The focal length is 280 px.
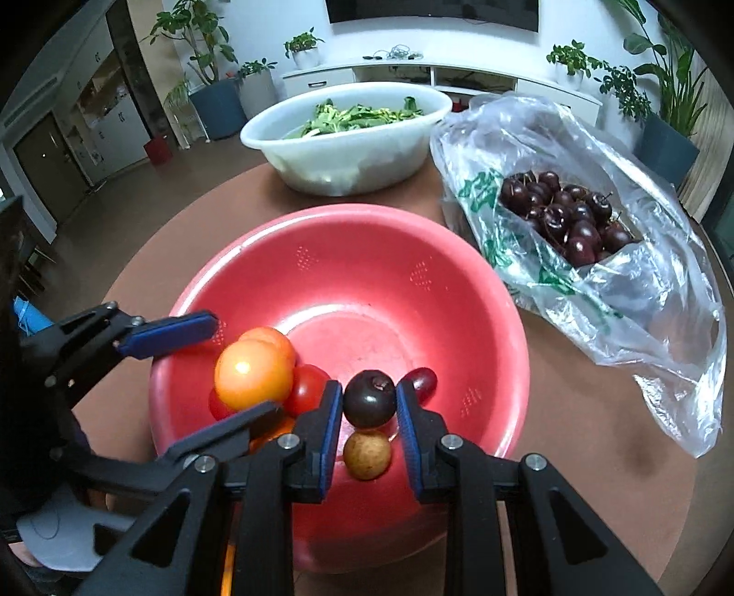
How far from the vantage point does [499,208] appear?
16.0 centimetres

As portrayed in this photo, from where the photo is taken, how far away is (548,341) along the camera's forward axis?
6.67 inches

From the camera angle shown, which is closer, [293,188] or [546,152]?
[546,152]

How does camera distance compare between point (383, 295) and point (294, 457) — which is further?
point (383, 295)

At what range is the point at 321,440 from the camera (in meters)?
0.081

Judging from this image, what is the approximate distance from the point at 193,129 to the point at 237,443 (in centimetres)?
310.3

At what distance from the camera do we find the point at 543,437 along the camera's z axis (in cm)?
13.8

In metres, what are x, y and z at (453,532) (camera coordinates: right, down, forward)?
(0.019, 0.048, 0.048)

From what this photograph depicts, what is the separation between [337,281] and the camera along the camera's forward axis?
195 mm

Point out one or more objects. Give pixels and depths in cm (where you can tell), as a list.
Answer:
- plastic bag [620,284]
- small tan fruit [367,455]: 12.7 cm
- red grape [421,382]
- dark cherry [369,398]: 11.5 cm

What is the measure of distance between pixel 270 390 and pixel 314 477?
0.193 ft

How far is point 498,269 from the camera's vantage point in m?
0.161

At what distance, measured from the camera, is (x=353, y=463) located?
128mm

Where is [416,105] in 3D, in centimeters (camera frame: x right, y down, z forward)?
(6.3, -27.4, 28.0)

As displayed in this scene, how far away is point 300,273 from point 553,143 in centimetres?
23.9

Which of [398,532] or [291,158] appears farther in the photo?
[291,158]

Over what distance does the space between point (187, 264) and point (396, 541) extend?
30.7cm

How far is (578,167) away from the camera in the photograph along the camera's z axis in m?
0.173
